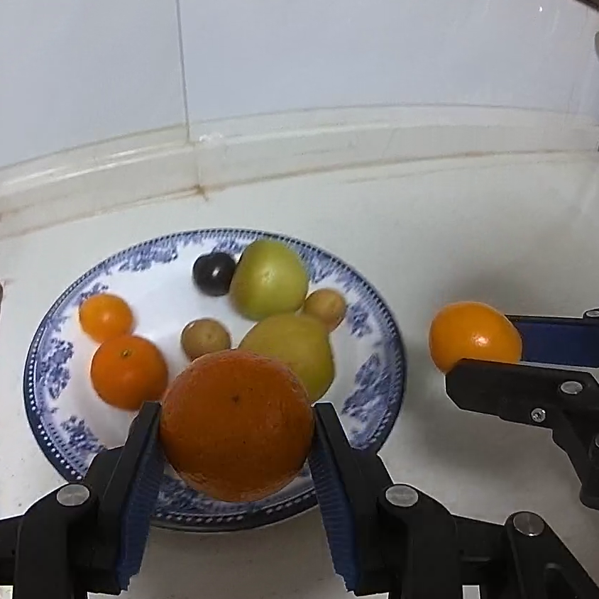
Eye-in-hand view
What gripper opening do I need for the larger orange at (x=235, y=428) in centimeters? A rough figure will do.
4
Which sits further from the lens, the blue-patterned plate or the larger orange at (x=235, y=428)?
blue-patterned plate
Based on this photo, what's the distance between the blue-patterned plate at (x=73, y=424) and the larger orange at (x=235, y=428) in centimeters? A rough figure will do.
15
